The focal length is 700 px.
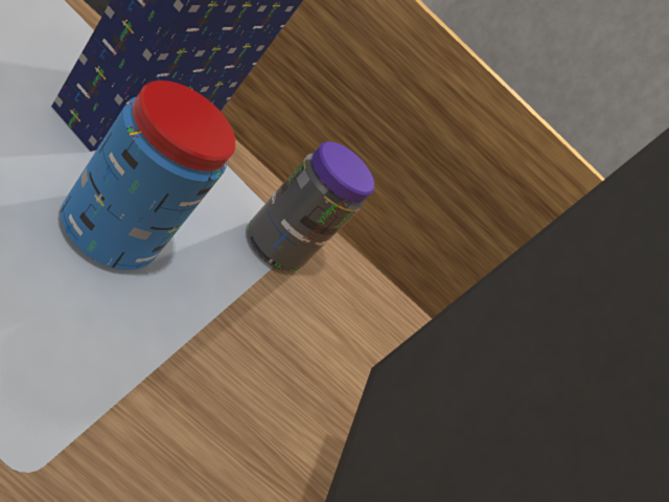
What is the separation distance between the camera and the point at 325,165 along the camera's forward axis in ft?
2.028

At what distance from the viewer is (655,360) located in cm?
25.6

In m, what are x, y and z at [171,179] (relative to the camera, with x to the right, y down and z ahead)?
(-0.113, -0.050, 0.488)

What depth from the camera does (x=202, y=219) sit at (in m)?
0.660

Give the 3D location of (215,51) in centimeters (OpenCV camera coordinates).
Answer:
(-10.8, -18.1, 63.7)

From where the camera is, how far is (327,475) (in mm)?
559

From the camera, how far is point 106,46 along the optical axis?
57.7 centimetres

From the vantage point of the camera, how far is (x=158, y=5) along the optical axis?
1.781 ft

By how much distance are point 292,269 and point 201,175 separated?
0.206 metres

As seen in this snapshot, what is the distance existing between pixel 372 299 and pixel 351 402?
0.154 m

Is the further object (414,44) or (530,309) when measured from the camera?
(414,44)

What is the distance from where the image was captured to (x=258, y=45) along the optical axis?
27.37 inches

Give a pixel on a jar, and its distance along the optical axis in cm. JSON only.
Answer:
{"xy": [147, 176], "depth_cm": 48.6}

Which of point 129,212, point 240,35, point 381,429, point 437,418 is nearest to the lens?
point 437,418

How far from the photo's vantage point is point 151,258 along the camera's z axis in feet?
1.836

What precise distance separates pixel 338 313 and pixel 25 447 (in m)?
0.345

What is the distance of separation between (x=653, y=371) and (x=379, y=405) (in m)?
0.229

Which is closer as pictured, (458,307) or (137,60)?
(458,307)
